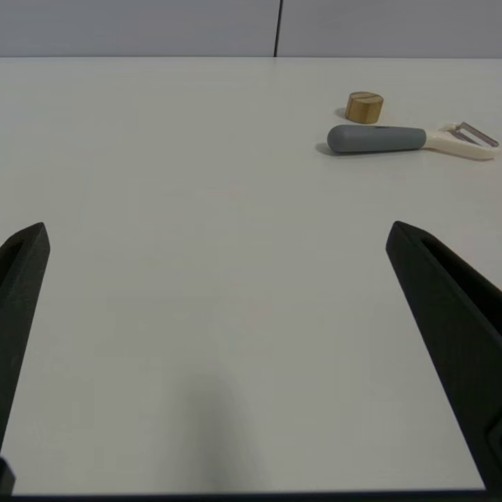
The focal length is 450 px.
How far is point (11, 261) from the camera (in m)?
0.11
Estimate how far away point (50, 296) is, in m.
0.26
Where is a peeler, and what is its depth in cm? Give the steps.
Location: (352, 138)
Endpoints: (328, 133), (498, 142)
Apparent size = √((498 − 328)² + (142 − 133)²) = 170 px
Real size ≈ 15.3 cm
Depth = focal length × real size ÷ apparent size = 450 × 15.3 ÷ 170 = 40.5 cm
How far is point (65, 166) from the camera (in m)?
0.38
